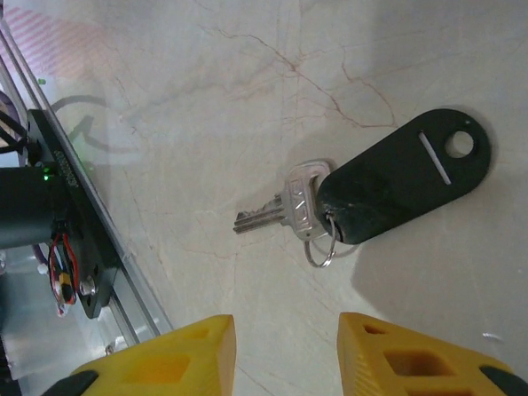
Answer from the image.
Operator: With the photo rotated by one half turn, is the keys at (287,204) to the right or left of the black oval tag at (404,178)?
Robot: Right.
Operator: Which side of the keys at (287,204), left or right from the camera's view, can a gripper come in from sideways with no risk of bumping the black oval tag at (404,178)?
Robot: Left.
